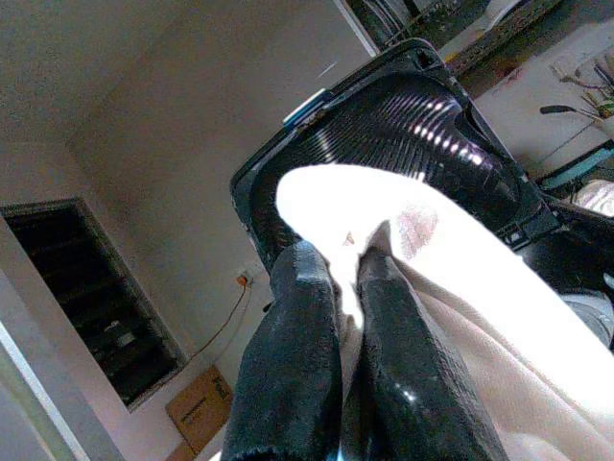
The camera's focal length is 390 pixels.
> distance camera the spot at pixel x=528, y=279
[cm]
The camera is separated from the spot at pixel x=528, y=279 by 9.5cm.
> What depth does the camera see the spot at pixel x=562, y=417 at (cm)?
As far as I can tell, the spot at pixel x=562, y=417 is 8.1cm from the camera.
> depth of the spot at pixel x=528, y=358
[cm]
As far as I can tell, the spot at pixel x=528, y=358 is 8.8cm from the camera.
